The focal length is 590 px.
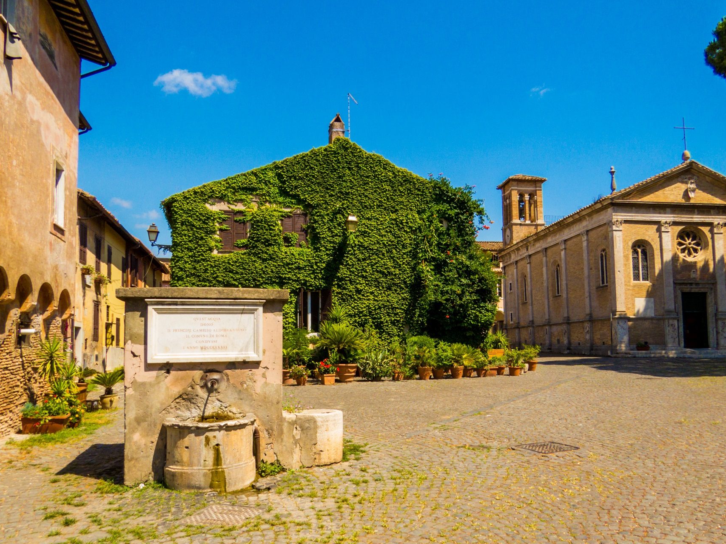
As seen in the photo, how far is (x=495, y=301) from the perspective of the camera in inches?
873

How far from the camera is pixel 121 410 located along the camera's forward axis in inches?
495

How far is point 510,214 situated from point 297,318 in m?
31.4

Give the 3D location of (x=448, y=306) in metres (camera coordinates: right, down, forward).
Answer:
(3.16, 1.28, 21.52)

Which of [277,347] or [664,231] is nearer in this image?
[277,347]

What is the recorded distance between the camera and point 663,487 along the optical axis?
5.86 metres

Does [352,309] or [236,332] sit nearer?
[236,332]

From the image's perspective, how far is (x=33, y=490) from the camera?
6156mm

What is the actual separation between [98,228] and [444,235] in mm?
12683

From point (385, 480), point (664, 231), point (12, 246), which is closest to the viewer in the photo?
point (385, 480)

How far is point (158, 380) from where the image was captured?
6298 millimetres

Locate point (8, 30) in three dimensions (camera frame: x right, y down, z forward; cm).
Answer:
(-581, -397, 975)

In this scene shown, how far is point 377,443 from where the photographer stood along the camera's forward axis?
822 centimetres

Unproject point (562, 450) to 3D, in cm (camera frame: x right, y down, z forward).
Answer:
(261, 233, 759)

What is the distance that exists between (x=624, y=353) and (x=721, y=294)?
661 centimetres

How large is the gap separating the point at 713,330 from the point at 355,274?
21.3 meters

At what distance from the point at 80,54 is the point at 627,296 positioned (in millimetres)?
27126

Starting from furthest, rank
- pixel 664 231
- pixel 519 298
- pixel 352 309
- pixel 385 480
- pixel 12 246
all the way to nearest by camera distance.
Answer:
pixel 519 298 → pixel 664 231 → pixel 352 309 → pixel 12 246 → pixel 385 480

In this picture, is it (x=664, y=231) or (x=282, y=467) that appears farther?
(x=664, y=231)

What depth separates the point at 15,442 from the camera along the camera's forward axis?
8.94 metres

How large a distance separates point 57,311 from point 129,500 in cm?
804

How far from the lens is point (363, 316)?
70.5 ft

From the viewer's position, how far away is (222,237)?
70.1 feet
